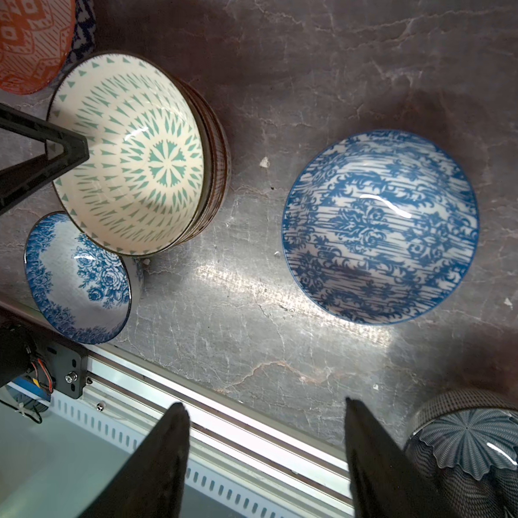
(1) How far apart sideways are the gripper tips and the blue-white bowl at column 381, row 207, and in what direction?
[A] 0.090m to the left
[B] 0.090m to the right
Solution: B
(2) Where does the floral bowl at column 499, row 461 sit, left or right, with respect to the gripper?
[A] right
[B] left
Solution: A
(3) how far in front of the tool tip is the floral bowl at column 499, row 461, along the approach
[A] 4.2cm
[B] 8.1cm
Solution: B
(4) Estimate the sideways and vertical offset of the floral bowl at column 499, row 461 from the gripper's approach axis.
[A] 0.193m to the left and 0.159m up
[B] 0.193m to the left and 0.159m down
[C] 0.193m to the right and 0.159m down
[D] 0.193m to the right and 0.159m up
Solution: C
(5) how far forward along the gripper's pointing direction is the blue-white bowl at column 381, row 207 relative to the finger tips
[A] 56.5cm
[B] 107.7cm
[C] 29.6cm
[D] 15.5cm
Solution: D
